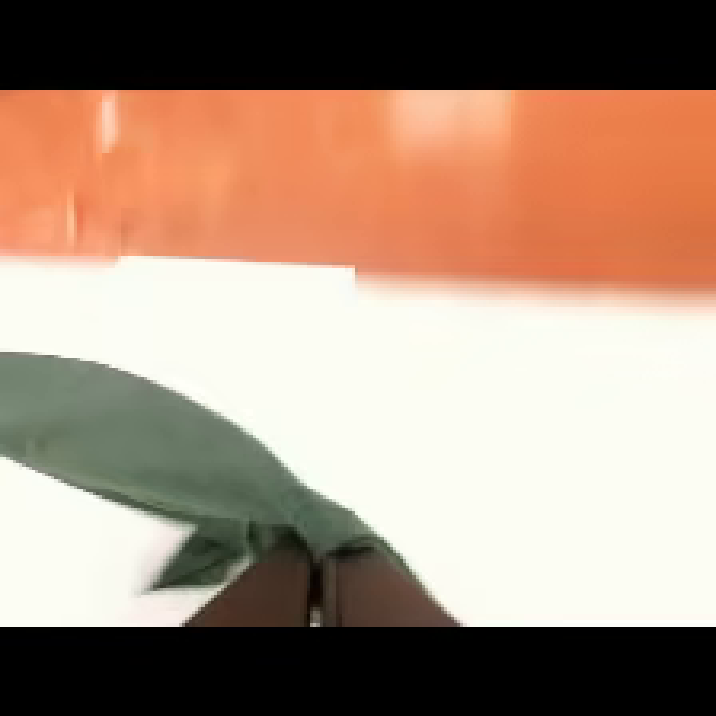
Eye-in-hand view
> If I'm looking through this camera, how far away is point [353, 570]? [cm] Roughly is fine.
The depth is 16 cm.
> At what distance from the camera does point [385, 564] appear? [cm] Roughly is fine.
Looks like 16 cm.
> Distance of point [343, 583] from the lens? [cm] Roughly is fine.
About 15 cm from the camera.
